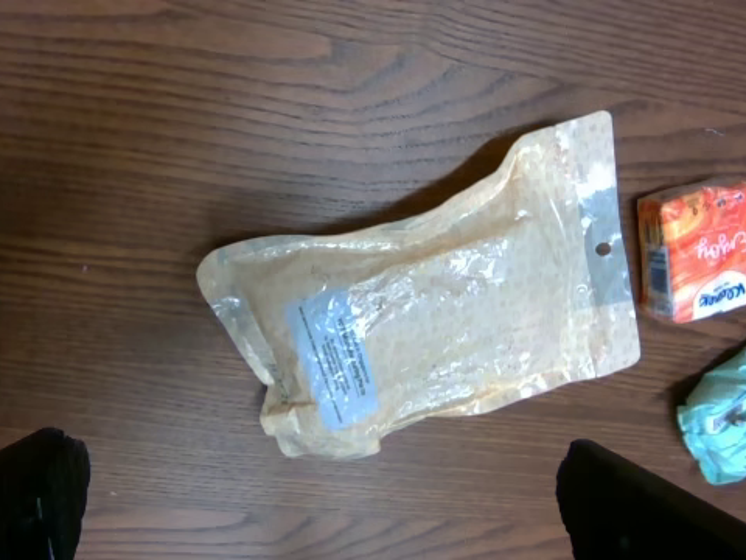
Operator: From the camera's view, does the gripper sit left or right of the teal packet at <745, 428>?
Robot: left
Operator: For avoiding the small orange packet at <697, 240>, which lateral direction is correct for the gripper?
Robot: left
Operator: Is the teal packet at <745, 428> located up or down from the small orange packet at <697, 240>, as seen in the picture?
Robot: down
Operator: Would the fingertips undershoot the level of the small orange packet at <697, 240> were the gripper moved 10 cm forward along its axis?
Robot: Yes.
